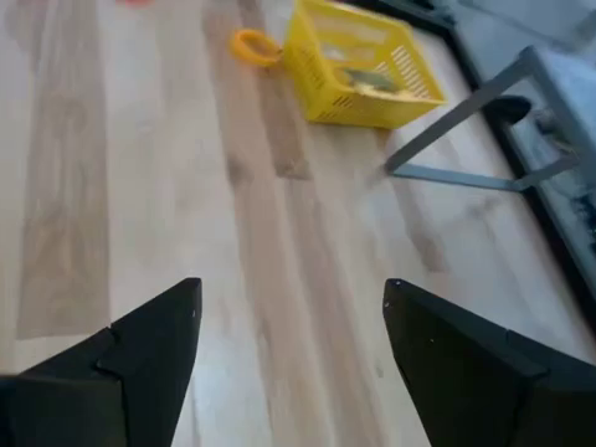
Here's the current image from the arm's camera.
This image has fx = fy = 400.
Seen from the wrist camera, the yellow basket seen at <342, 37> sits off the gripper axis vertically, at 9.1 centimetres up.
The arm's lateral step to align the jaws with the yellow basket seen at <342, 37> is 8.0 centimetres to the right.
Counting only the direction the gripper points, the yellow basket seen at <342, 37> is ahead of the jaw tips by 36.4 centimetres.
